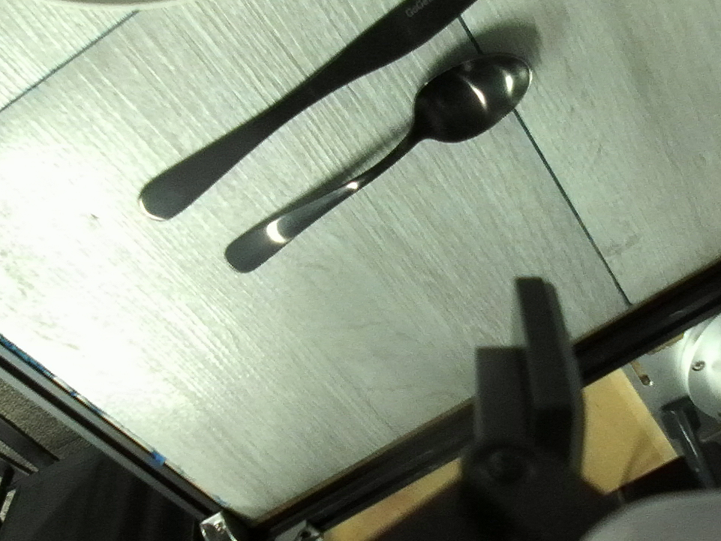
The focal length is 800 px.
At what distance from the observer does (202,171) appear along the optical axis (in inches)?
16.97

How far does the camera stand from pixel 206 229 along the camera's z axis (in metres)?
0.452

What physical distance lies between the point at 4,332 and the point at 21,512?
1.323 m

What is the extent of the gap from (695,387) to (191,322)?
34.0 cm

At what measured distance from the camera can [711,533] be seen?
75 mm

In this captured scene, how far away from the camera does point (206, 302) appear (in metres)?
0.479

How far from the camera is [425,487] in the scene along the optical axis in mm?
573

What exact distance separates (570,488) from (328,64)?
0.332 meters

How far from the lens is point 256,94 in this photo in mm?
412

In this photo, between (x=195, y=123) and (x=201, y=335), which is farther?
(x=201, y=335)

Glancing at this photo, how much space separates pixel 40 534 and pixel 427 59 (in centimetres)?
142.7

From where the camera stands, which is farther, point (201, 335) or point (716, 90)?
point (201, 335)

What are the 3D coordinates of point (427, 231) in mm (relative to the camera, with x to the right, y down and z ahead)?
(39, -22, 463)

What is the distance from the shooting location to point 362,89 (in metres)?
0.415

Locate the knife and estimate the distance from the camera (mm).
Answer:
(343, 70), 405 mm

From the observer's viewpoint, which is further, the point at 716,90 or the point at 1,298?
the point at 1,298

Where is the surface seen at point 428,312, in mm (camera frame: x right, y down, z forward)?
(42, 26, 495)

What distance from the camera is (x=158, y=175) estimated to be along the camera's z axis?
0.432m
